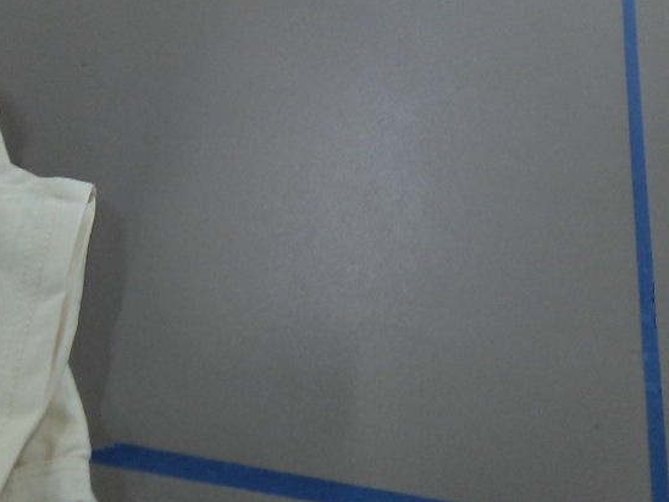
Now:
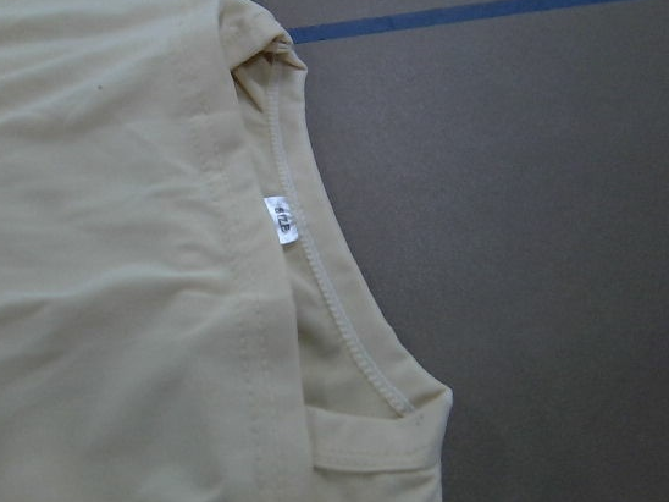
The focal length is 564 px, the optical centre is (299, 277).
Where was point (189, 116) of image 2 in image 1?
out of view
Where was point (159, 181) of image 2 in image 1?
out of view
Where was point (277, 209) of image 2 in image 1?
out of view
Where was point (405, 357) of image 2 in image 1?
out of view
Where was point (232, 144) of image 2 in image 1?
out of view
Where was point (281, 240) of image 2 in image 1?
out of view
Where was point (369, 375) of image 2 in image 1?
out of view
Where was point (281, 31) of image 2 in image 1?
[78, 498]
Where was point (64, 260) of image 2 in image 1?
out of view
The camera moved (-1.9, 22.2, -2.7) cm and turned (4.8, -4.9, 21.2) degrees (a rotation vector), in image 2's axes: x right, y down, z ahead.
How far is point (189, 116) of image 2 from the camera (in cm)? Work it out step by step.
Same point in image 1: out of view, so can't triangulate
Estimated depth ≈ 21.9 cm
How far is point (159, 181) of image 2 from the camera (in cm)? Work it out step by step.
Same point in image 1: out of view, so can't triangulate
Estimated depth ≈ 21.0 cm
